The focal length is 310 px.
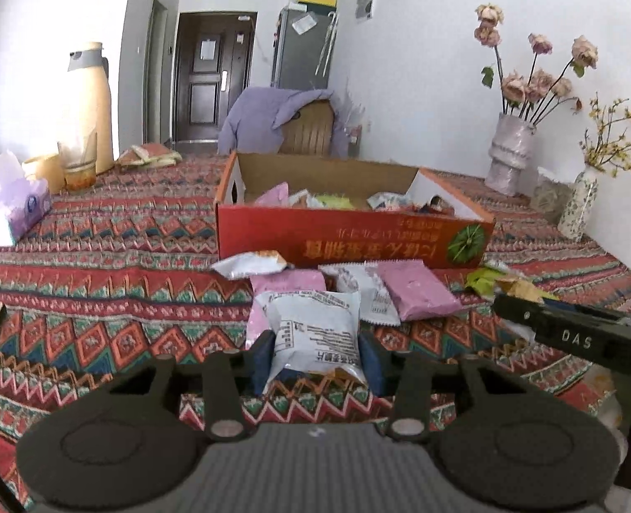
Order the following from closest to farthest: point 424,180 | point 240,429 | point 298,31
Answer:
point 240,429 < point 424,180 < point 298,31

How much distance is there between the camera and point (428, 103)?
1.331 metres

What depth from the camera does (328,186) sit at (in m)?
0.521

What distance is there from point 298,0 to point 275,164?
3.219 metres

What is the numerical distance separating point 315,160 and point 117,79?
2641 millimetres

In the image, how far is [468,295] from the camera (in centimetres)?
32.0

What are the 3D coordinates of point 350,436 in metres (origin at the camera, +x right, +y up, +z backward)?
(0.007, -0.037, -0.056)

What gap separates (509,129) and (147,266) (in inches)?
36.42

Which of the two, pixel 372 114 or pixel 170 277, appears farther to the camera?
pixel 372 114

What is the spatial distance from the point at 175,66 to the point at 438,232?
16.275 ft

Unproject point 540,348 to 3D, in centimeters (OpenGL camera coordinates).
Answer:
(23.2, -9.4, -24.7)

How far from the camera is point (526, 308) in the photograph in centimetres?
17.7

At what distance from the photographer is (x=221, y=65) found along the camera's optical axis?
390.8cm

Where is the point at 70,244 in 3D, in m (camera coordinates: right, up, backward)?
(-0.315, 0.017, -0.307)

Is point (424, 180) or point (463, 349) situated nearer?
point (463, 349)

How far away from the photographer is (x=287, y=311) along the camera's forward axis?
15.2 centimetres

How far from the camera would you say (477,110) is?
1020mm

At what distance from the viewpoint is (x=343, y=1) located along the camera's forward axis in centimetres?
229.3

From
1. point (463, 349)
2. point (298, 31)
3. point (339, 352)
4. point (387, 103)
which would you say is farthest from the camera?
point (298, 31)

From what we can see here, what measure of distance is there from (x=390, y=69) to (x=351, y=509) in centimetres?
206.9

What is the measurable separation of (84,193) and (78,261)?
262 mm

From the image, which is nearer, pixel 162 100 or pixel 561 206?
pixel 561 206

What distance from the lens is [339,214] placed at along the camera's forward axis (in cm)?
29.8
